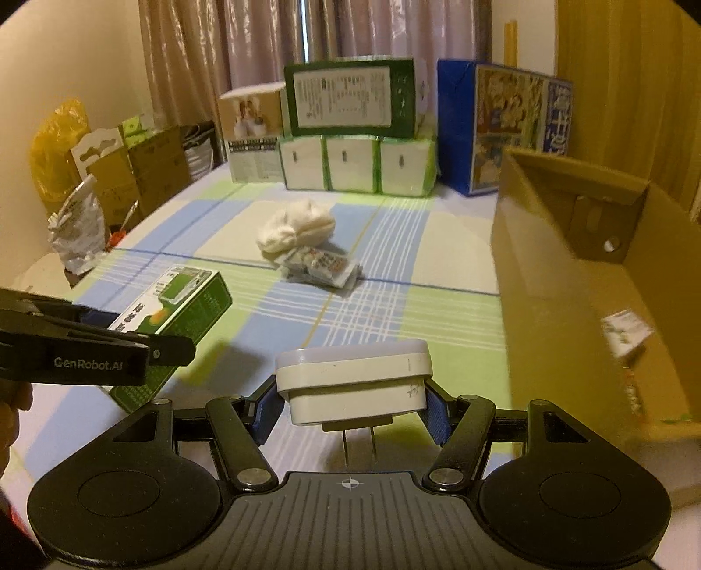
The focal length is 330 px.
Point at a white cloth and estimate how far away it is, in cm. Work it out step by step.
Pixel: (302, 222)
Edges: (291, 204), (298, 246)
Size in the image = √((298 - 291)² + (246 - 204)²) = 43 px
Actual size ≈ 4.9 cm
Distance = focal length · actual size / size in the image = 330 · 4.9 / 43 = 37.6 cm
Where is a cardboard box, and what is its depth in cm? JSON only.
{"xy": [587, 242], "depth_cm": 33.3}
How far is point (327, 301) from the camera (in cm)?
32.5
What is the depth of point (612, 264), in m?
0.338
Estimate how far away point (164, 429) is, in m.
0.069
